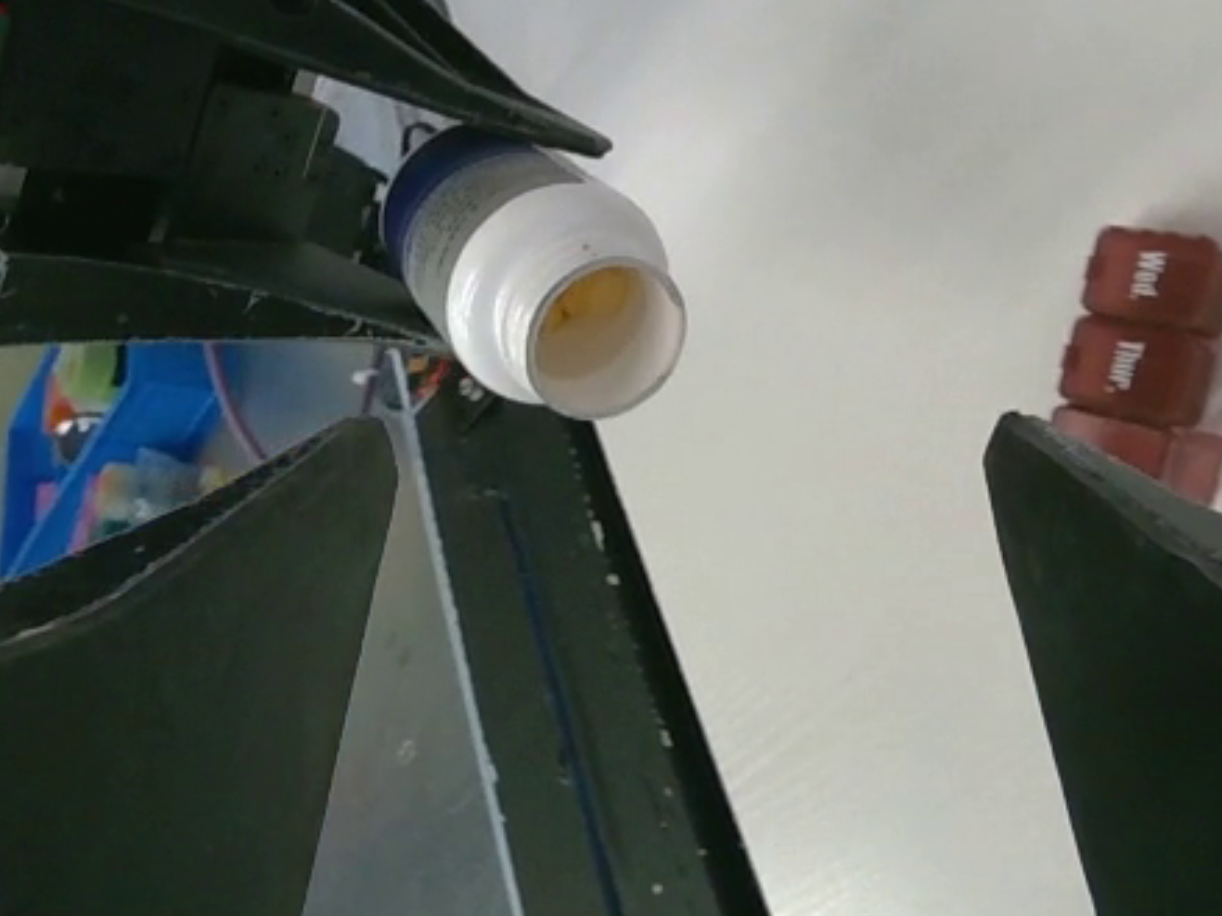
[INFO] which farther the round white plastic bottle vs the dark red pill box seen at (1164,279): the dark red pill box
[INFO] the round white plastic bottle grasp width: 4.8 centimetres
